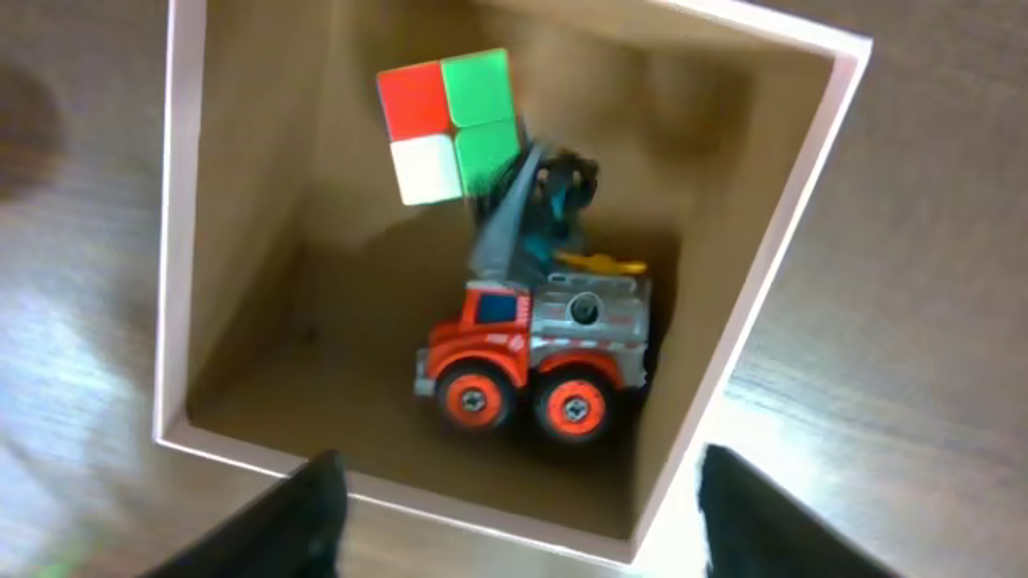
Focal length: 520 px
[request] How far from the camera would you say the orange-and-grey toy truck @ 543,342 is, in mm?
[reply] 223 millimetres
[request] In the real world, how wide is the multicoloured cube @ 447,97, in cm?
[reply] 4.9 centimetres
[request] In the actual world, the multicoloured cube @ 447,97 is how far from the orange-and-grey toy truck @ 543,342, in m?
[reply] 0.106 metres
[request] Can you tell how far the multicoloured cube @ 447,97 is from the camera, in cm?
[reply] 19.7 centimetres
